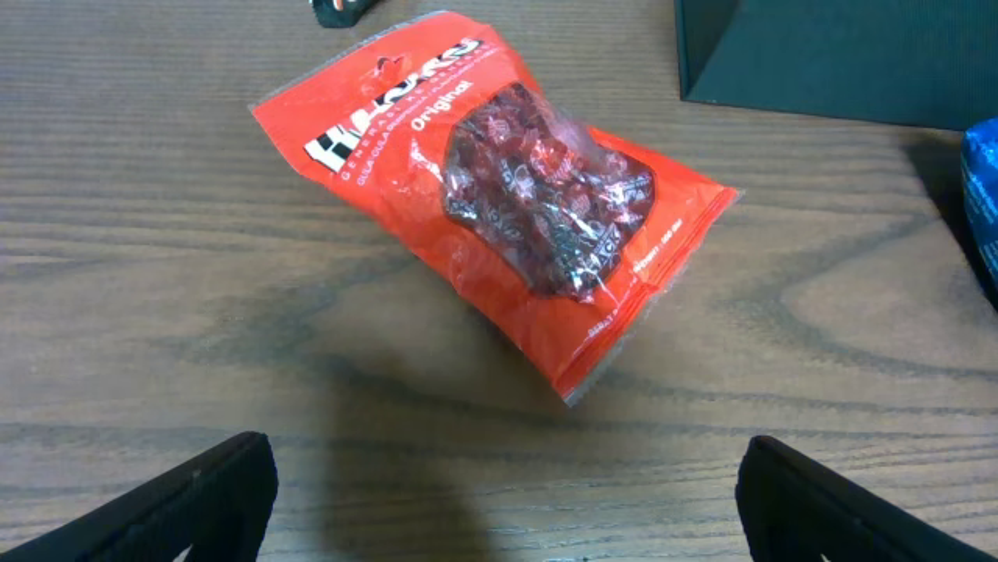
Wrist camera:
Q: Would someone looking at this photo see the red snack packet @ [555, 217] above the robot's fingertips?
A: Yes
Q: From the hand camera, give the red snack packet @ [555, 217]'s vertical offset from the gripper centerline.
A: Up 0.013 m
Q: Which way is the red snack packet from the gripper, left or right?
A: Right
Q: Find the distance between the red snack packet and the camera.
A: 0.179 m
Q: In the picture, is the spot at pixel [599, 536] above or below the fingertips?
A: Below
